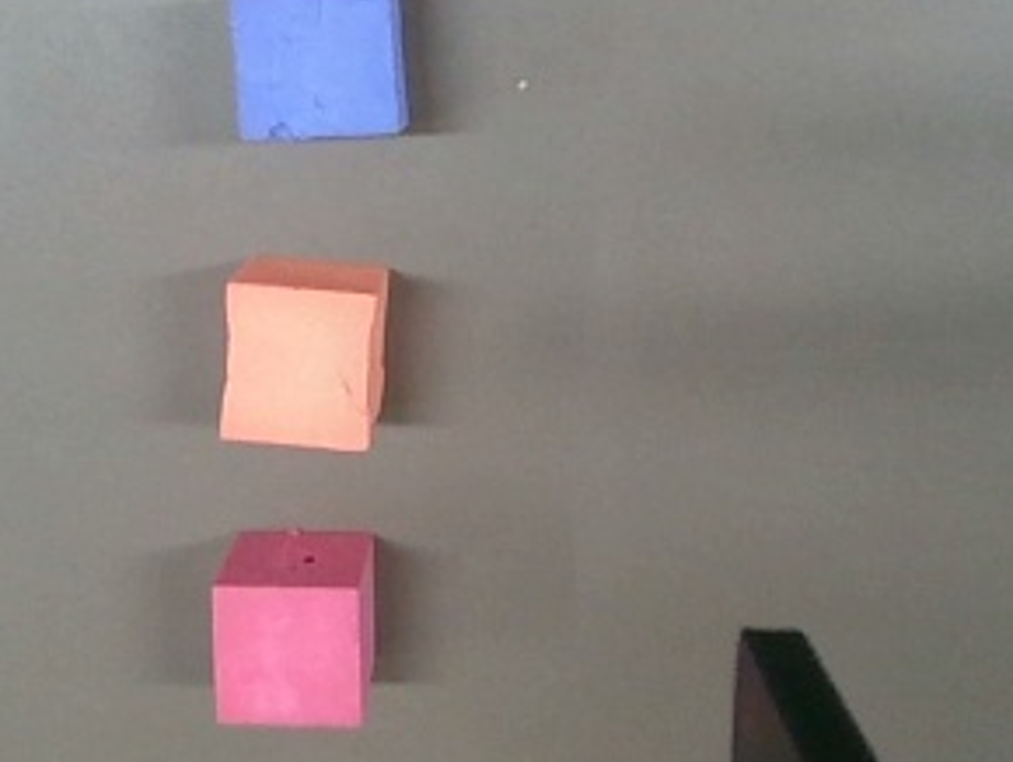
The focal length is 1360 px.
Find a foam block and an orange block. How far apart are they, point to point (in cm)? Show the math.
Foam block: pixel (291, 595), depth ≈ 54.1 cm
Orange block: pixel (309, 319), depth ≈ 52.4 cm
Offset in the image plane ≈ 11.2 cm
Depth offset = 54.1 - 52.4 = 1.7 cm
Distance = √(offset in the image plane² + depth offset²) = √(11.2² + 1.7²) = 11.3 cm
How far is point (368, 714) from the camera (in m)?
0.60
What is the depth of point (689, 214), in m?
0.57
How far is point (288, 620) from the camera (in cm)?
54.2
